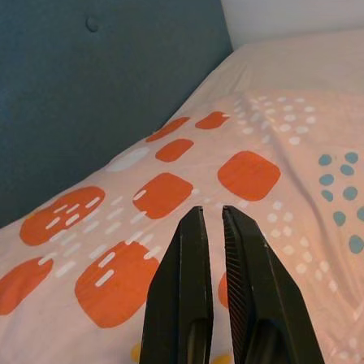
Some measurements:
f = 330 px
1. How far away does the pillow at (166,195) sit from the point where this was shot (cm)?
32.2 cm
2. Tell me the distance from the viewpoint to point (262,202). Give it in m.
0.299 m
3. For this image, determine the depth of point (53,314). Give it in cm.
25.4 cm
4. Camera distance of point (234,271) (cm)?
8.8 cm
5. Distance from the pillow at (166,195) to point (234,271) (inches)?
9.3 in
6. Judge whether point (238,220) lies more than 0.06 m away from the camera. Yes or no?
yes
